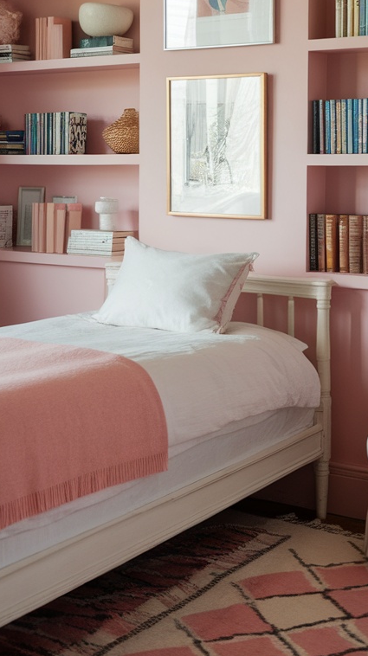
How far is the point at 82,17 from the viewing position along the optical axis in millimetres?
3912

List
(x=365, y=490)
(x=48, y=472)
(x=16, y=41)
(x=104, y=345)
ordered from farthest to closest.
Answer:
1. (x=16, y=41)
2. (x=365, y=490)
3. (x=104, y=345)
4. (x=48, y=472)

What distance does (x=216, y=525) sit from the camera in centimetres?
342

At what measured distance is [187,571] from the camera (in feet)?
9.91

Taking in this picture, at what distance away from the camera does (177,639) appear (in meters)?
2.58

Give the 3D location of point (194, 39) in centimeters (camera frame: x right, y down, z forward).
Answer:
(4, -110, 360)

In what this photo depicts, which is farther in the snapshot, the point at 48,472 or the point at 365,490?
the point at 365,490

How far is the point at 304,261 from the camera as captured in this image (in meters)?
3.50

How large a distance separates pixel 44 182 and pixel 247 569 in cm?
213

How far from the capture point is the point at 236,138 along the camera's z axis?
3.57 metres

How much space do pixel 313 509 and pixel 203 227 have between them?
1.14 m

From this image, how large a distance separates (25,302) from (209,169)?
1.14 metres

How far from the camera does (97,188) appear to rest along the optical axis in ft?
13.9

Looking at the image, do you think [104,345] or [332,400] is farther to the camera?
[332,400]

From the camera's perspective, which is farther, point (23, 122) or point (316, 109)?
point (23, 122)

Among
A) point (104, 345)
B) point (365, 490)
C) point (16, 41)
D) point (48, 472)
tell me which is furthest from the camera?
point (16, 41)

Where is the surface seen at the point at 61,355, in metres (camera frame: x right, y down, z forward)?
(-0.34, 0.07, 2.68)

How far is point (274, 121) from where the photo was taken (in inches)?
137

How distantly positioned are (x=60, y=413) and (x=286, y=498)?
5.27ft

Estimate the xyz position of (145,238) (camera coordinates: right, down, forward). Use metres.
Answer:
(-0.15, -0.36, 3.89)

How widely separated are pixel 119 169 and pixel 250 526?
5.35 feet

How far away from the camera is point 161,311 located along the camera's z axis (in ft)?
10.8

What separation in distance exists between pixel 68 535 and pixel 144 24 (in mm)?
2196
